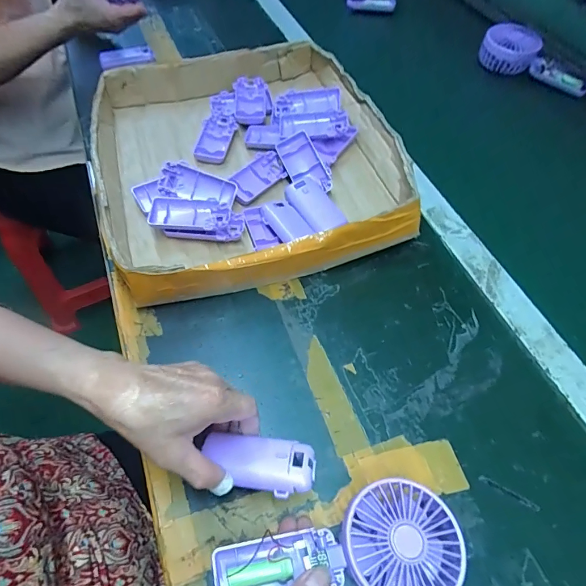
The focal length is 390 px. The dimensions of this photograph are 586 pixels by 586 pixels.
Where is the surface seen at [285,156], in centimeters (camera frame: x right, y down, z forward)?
(-1.3, -18.4, 55.4)

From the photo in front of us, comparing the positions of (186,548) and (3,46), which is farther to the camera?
(3,46)

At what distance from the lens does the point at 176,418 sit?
0.264 m

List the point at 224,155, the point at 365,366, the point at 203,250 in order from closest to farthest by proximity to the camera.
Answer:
1. the point at 365,366
2. the point at 203,250
3. the point at 224,155

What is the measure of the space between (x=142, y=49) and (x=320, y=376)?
710mm

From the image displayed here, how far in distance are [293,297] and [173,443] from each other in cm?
22.8

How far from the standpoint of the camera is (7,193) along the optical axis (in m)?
0.806

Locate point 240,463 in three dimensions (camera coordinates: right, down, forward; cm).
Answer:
(-4.3, 13.7, 30.2)

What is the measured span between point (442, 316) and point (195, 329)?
27.2cm

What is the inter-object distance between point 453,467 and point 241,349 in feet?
0.746

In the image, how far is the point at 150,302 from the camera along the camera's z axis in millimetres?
414

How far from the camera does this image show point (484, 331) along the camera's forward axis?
0.440 metres

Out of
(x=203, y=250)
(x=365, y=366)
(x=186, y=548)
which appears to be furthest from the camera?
(x=203, y=250)

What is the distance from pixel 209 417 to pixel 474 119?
892mm

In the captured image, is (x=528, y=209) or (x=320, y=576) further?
(x=528, y=209)

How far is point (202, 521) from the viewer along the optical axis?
31.1 centimetres

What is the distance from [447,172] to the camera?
96.2cm

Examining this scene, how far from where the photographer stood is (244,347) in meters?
0.407

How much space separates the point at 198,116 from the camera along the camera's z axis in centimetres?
62.3

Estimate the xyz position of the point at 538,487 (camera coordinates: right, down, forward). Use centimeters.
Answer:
(21.6, 17.3, 35.4)

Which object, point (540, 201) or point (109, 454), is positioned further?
point (540, 201)

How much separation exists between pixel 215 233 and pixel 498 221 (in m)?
0.706

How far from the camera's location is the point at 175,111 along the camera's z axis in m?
0.641
